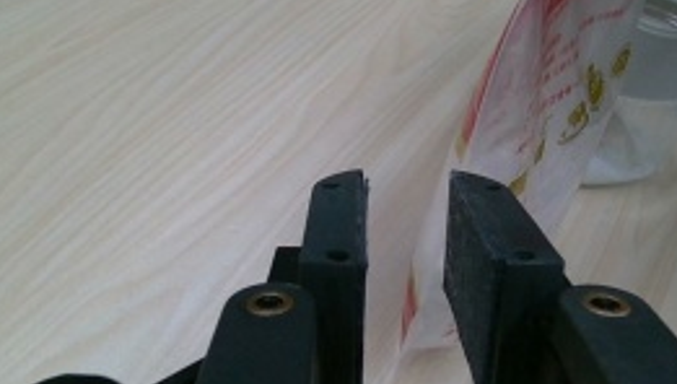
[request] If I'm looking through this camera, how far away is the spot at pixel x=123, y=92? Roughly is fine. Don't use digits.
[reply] Fourteen inches.
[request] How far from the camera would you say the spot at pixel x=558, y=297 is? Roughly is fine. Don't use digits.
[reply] Three inches.
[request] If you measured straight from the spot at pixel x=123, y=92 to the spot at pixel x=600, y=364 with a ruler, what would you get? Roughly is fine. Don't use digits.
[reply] Thirteen inches.
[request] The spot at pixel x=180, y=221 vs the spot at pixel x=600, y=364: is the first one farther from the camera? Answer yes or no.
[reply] Yes.
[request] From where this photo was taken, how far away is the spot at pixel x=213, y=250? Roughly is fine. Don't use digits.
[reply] Eleven inches.
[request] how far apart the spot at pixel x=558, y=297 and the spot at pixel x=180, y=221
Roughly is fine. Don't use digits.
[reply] Nine inches.
